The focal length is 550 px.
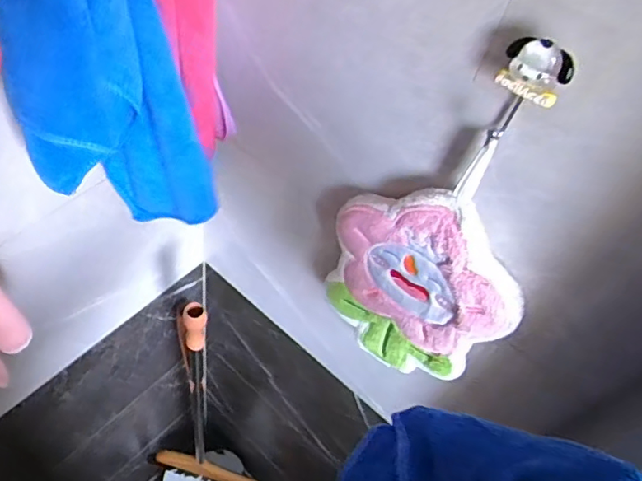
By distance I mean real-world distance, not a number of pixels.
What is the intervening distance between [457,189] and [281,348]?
65.5cm

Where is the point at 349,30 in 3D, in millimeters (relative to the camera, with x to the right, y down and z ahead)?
(19, -169, 466)

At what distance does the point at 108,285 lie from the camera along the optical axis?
711 mm

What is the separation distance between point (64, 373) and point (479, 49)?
679 millimetres

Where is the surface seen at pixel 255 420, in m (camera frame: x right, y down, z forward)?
(-0.161, 0.434, 1.288)

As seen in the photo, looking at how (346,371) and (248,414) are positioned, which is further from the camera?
(248,414)

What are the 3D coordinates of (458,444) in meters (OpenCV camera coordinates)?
(0.065, 0.100, 0.278)

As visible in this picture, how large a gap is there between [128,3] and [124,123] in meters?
0.091

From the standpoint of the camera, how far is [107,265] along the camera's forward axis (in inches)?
26.58

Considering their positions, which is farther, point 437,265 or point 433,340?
point 433,340

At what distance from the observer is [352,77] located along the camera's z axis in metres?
0.490

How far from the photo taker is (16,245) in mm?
530

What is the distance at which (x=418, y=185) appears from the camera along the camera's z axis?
49.8cm

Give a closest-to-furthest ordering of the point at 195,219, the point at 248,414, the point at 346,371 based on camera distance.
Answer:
the point at 195,219
the point at 346,371
the point at 248,414

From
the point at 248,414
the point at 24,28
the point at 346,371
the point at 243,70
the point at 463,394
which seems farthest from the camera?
the point at 248,414

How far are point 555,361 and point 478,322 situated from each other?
0.286ft

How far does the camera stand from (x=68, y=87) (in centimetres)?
34.7

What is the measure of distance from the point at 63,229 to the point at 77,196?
0.144 feet

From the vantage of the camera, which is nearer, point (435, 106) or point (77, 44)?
point (77, 44)

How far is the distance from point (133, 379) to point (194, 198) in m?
0.612

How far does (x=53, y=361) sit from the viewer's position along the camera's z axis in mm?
711

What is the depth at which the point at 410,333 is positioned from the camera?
59.3 centimetres

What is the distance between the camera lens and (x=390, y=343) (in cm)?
62.7
